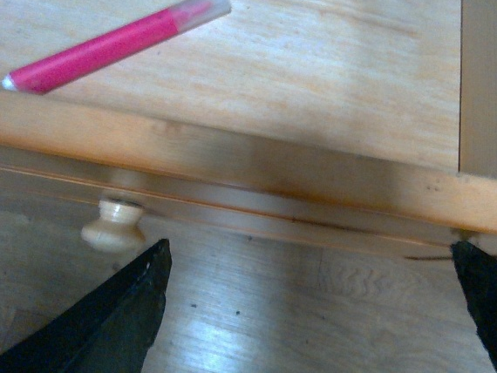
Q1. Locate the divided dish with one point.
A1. No divided dish in this image.

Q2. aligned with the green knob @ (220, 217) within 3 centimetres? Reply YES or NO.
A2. Not in the image.

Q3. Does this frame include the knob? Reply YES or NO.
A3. YES.

